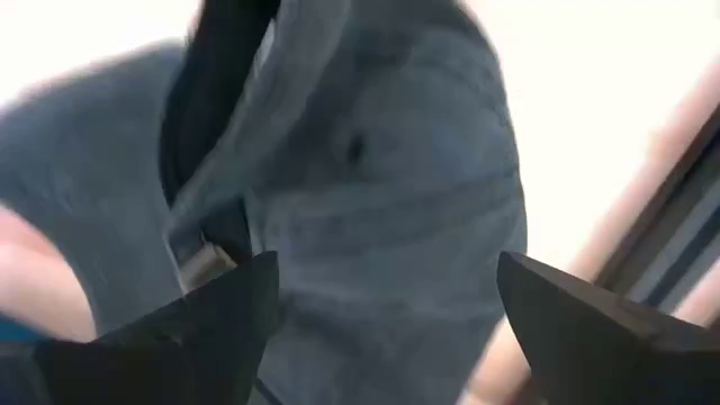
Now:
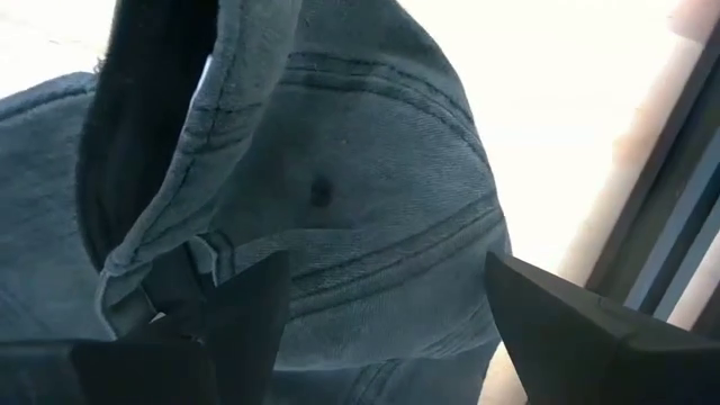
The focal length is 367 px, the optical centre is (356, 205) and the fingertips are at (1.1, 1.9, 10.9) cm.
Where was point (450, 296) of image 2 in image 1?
[460, 257]
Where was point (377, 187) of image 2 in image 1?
[406, 150]
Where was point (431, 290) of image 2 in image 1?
[441, 250]
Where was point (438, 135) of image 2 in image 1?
[469, 105]
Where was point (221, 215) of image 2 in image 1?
[272, 171]
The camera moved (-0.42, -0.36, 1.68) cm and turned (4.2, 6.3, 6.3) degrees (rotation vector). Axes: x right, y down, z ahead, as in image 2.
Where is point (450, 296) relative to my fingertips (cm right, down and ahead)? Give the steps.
In image 1: (460, 257)
Lens distortion: small
Without the rotation = (460, 257) rotated by (-4.2, -6.3, -6.3) degrees = (425, 274)
Parallax in x = 425 − 450 = -25 px
Pixels from centre = 425 − 356 = 69 px
Depth = (focal length × move right − pixels from centre × move ahead) ÷ parallax = (367 × (-0.42) − 69 × 1.68) ÷ (-25) = (-154.14 − 115.92) ÷ (-25) = -270.06 ÷ (-25) = 10.8 cm
Right of the camera = (x − centre x) × depth ÷ focal length = (450 − 356) × 10.8 ÷ 367 = 2.8 cm
Down from the camera = (y − centre y) × depth ÷ focal length = (296 − 205) × 10.8 ÷ 367 = 2.7 cm
From the fingertips = (right, down, depth) − fingertips = (2.8, 2.7, 10.8) − (1.1, 1.9, 10.9) = (1.7, 0.8, -0.1) cm
Between the fingers? yes
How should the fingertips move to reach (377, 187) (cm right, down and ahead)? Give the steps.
In image 1: (406, 150)
Lens distortion: small
Without the rotation = (406, 150) rotated by (-4.2, -6.3, -6.3) degrees = (360, 175)
Parallax in x = 360 − 377 = -17 px
Pixels from centre = 360 − 356 = 4 px
Depth = (focal length × move right − pixels from centre × move ahead) ÷ parallax = (367 × (-0.42) − 4 × 1.68) ÷ (-17) = (-154.14 − 6.72) ÷ (-17) = -160.86 ÷ (-17) = 9.5 cm
Right of the camera = (x − centre x) × depth ÷ focal length = (377 − 356) × 9.5 ÷ 367 = 0.5 cm
Down from the camera = (y − centre y) × depth ÷ focal length = (187 − 205) × 9.5 ÷ 367 = -0.5 cm
From the fingertips = (right, down, depth) − fingertips = (0.5, -0.5, 9.5) − (1.1, 1.9, 10.9) = (-0.6, -2.4, -1.4) cm
Between the fingers? no
